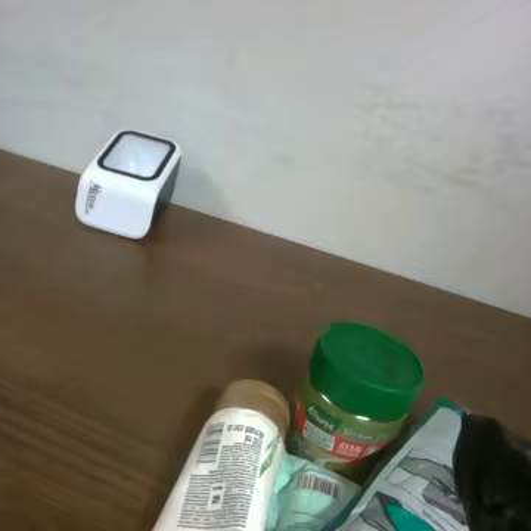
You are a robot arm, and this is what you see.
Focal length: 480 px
Would you say the green-lidded jar is left or right of the gripper? Answer in a sentence.
Answer:
Relative to the end effector, the green-lidded jar falls on the right.
how far is the barcode at (x=214, y=434) in front of gripper along the direction its pointing
Answer in a sentence.
Answer:
Along the gripper's pointing direction, the barcode at (x=214, y=434) lies ahead of the fingertips by 13.2 centimetres.
Still short of the green-lidded jar after the jaws advance 6.5 centimetres straight ahead?
Answer:
yes
